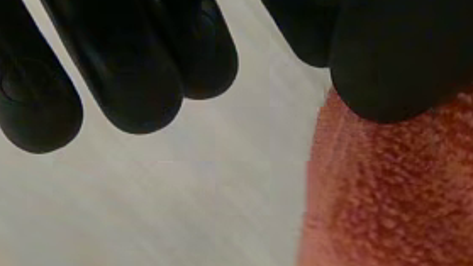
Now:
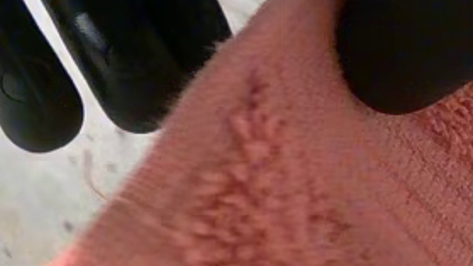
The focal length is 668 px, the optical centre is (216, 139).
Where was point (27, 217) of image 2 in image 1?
out of view
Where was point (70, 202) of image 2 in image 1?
out of view
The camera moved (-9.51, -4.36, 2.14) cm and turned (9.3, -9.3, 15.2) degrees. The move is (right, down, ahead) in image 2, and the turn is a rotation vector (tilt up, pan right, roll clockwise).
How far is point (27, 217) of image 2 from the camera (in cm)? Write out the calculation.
Match in image 1: out of view, so can't triangulate
Depth ≈ 60.7 cm
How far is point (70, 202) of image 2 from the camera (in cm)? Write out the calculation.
Match in image 1: out of view, so can't triangulate
Depth ≈ 60.1 cm
